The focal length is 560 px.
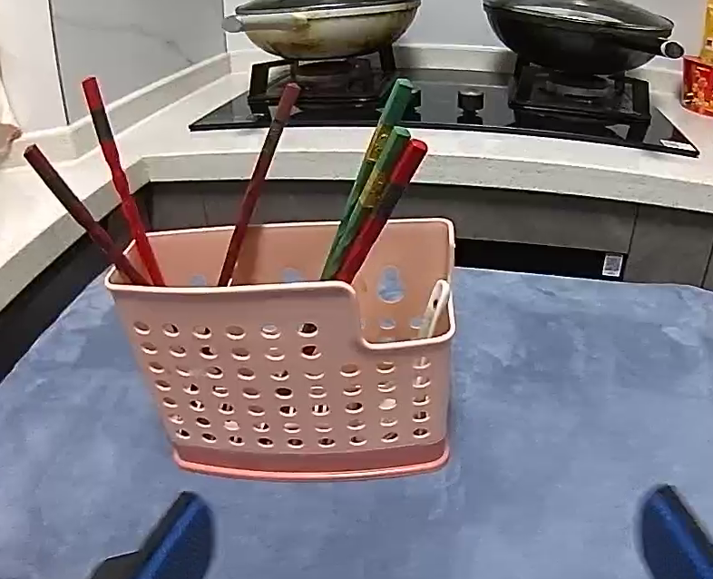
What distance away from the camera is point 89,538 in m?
0.308

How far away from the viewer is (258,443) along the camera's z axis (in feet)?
1.083

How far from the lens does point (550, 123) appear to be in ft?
2.468

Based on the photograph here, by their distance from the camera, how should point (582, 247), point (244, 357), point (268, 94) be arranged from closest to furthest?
point (244, 357)
point (582, 247)
point (268, 94)

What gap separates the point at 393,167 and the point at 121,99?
83.4 centimetres

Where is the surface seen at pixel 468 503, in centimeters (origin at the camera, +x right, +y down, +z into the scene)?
(6.6, 12.8, 31.6)

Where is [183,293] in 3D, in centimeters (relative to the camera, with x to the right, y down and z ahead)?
(-8.5, 0.1, 26.8)

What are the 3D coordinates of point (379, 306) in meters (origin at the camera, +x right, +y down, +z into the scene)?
(0.014, 0.010, 0.340)

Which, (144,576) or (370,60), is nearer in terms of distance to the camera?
(144,576)

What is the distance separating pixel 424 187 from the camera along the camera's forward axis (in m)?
0.702

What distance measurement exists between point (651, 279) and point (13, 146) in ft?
3.301

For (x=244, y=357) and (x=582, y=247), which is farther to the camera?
(x=582, y=247)

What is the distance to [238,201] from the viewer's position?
2.542 ft

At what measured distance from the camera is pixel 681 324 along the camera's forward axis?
1.444ft

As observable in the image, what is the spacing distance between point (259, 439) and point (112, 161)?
186mm

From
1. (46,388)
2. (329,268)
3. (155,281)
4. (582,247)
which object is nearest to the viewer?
(329,268)

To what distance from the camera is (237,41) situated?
1228 millimetres

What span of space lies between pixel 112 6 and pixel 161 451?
0.789 m

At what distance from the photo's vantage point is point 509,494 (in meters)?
0.318

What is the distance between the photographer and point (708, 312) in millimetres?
453

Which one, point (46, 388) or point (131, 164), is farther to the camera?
point (131, 164)

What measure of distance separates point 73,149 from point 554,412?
0.766 meters

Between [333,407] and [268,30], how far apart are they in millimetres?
720
